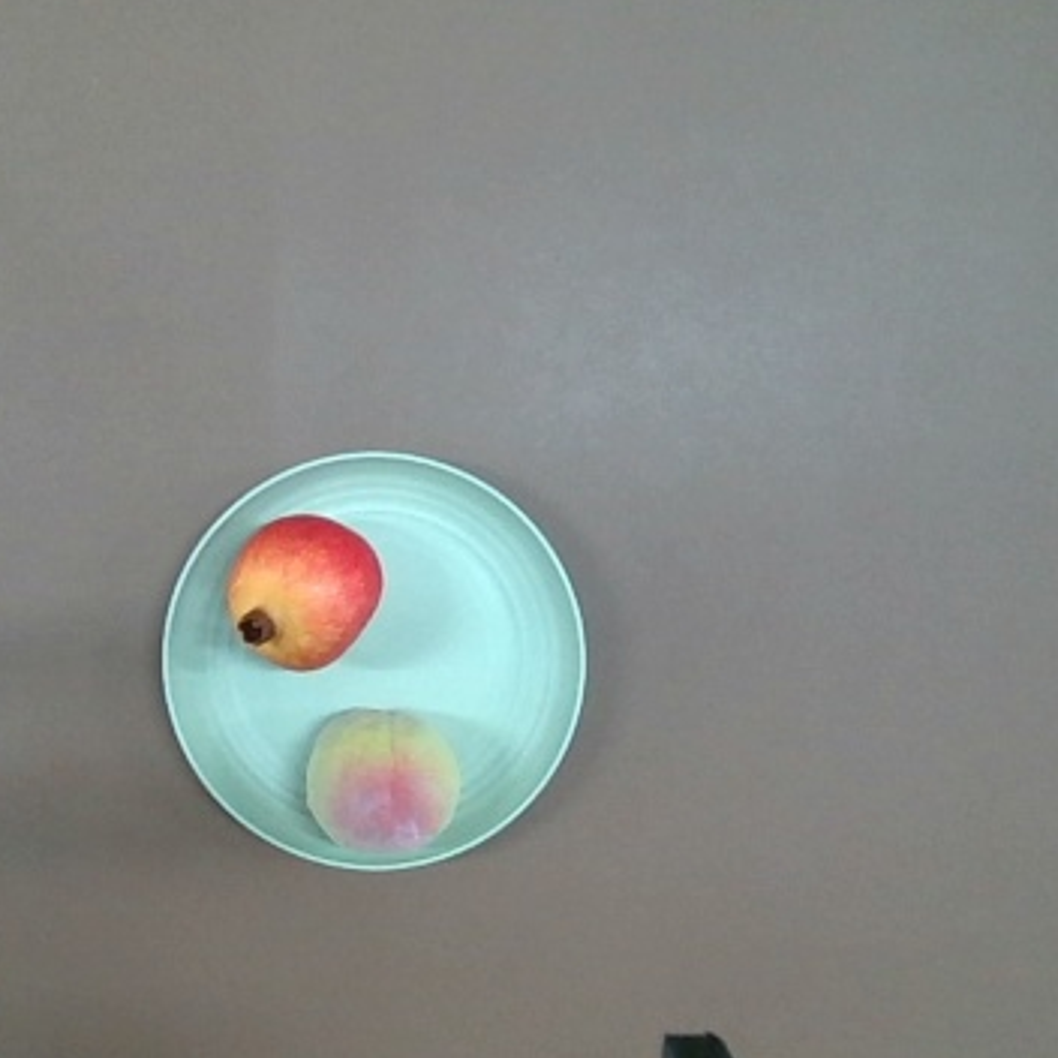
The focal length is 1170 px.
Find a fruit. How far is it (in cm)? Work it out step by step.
Pixel: (308, 578)
Edges: (259, 653), (345, 526)
Size in the image = √((345 − 259)² + (653 − 526)²) = 153 px
Actual size ≈ 7.4 cm
Distance = focal length × actual size ÷ size in the image = 1170 × 7.4 ÷ 153 = 56.6 cm
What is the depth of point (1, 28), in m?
0.599
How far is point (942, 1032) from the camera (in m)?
0.655
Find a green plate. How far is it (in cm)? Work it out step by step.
Pixel: (473, 638)
Edges: (226, 809), (521, 513)
Size in the image = √((521 − 226)² + (809 − 513)²) = 418 px
Actual size ≈ 22.4 cm
Distance = focal length × actual size ÷ size in the image = 1170 × 22.4 ÷ 418 = 62.7 cm
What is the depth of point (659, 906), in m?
0.652
